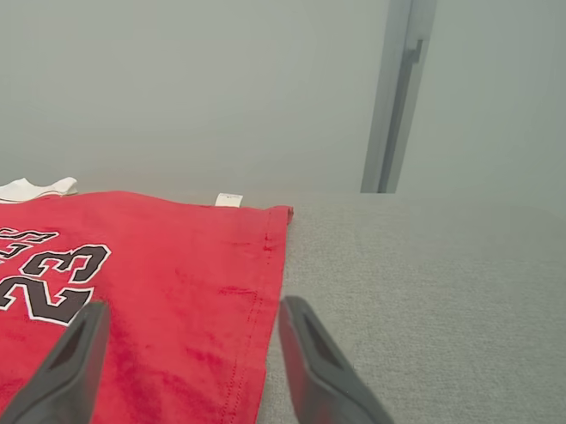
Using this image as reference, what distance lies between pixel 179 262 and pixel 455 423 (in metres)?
0.211

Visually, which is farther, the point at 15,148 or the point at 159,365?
the point at 15,148

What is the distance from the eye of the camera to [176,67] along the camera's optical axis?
0.757 m

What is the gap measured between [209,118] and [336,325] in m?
0.586

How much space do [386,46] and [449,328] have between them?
1.892 feet

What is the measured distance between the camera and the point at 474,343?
0.296m

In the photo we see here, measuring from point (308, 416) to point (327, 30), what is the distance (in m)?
0.747

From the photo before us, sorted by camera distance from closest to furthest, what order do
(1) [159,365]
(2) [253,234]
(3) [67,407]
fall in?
(3) [67,407] → (1) [159,365] → (2) [253,234]

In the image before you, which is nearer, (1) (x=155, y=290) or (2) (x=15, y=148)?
(1) (x=155, y=290)

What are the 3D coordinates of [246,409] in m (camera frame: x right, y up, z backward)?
(-0.017, -0.100, -0.205)

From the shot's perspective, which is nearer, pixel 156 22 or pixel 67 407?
pixel 67 407

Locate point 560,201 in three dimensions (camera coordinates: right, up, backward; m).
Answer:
(0.492, 0.013, -0.887)

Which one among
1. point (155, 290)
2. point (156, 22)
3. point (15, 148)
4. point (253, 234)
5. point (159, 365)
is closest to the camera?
point (159, 365)

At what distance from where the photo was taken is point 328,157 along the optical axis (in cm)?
83.6

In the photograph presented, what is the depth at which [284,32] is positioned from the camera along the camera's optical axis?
29.41 inches

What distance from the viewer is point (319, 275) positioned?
0.345 meters

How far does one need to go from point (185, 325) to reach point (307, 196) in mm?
286

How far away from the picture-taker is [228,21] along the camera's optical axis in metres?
0.736

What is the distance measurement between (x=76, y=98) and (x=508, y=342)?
76.6cm

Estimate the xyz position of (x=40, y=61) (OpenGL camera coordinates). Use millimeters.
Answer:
(-436, 279, -737)

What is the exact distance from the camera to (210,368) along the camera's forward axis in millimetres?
225

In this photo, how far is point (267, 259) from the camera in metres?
0.349

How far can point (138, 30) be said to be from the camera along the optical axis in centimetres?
73.0
